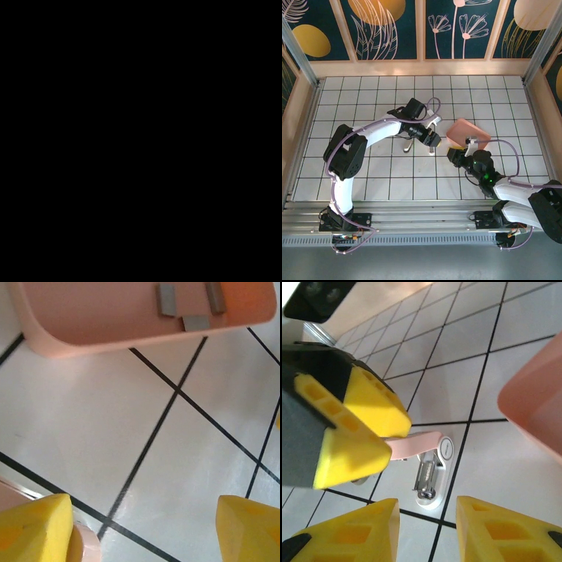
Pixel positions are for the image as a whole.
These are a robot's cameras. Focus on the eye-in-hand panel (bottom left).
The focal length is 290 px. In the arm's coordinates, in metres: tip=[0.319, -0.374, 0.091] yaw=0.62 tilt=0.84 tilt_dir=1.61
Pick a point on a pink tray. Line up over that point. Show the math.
Pink tray: at (90, 291)
Spot straight below the gripper: (68, 490)
Offset right in the image ≈ 0.005 m
Offset up in the image ≈ 0.121 m
Image right, in the arm's axes = (cos(yaw), sin(yaw)) = (cos(0.62), sin(0.62)) = (0.814, 0.581)
Image up, in the arm's axes = (-sin(yaw), cos(yaw)) = (-0.581, 0.814)
Move = offset right × image right + offset up × image up = 0.005 × (0.814, 0.581) + 0.121 × (-0.581, 0.814) = (-0.066, 0.101) m
Target = tip + move = (0.319, -0.374) + (-0.066, 0.101) = (0.253, -0.273) m
Length of the move = √((-0.066)² + 0.101²) = 0.121 m
Lined up before moving (within 0.02 m)? 0.121 ≥ 0.02, so no
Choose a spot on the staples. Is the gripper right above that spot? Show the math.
Staples: at (166, 299)
Spot straight below the gripper: (68, 490)
Offset right in the image ≈ 0.060 m
Offset up in the image ≈ 0.130 m
Image right, in the arm's axes = (cos(yaw), sin(yaw)) = (cos(0.62), sin(0.62)) = (0.814, 0.581)
Image up, in the arm's axes = (-sin(yaw), cos(yaw)) = (-0.581, 0.814)
Move = offset right × image right + offset up × image up = 0.060 × (0.814, 0.581) + 0.130 × (-0.581, 0.814) = (-0.027, 0.141) m
Target = tip + move = (0.319, -0.374) + (-0.027, 0.141) = (0.292, -0.233) m
Length of the move = √((-0.027)² + 0.141²) = 0.144 m
Lined up (within 0.02 m)? 0.144 ≥ 0.02, so no
